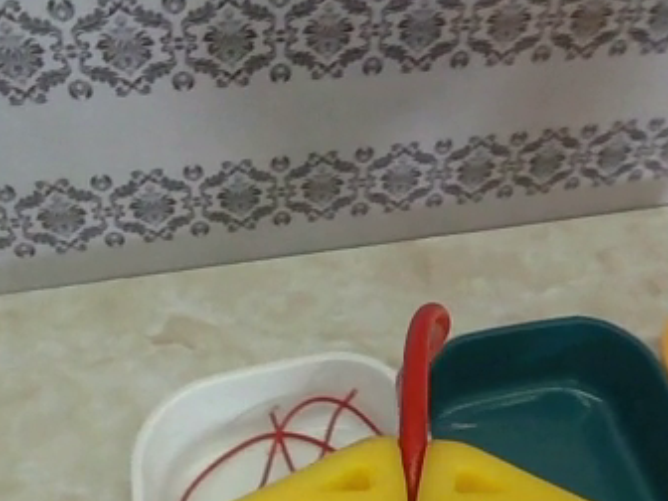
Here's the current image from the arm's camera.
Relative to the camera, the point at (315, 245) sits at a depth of 622 mm.
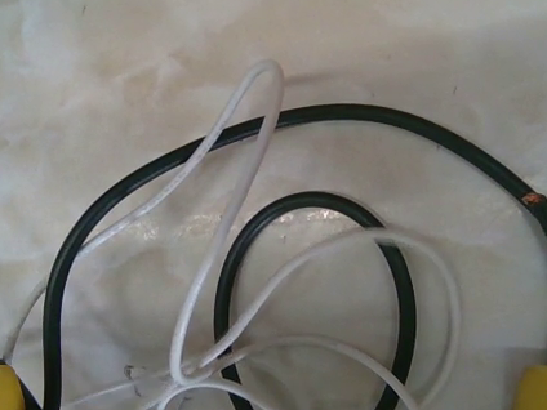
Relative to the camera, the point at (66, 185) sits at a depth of 119 mm.
